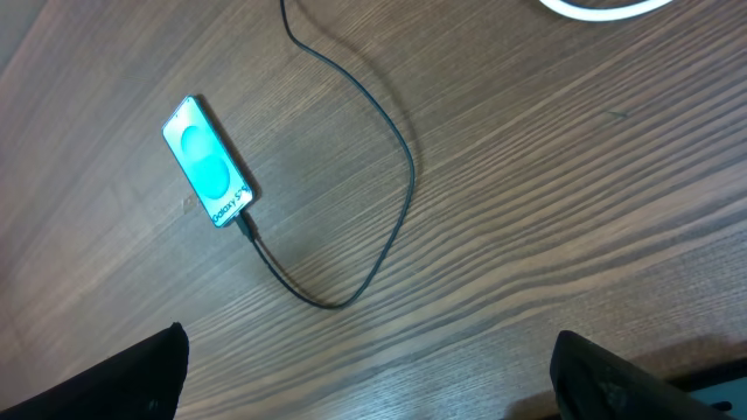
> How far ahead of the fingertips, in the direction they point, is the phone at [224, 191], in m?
around 0.319m
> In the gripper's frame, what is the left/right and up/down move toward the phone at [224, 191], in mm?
left 165mm, down 87mm
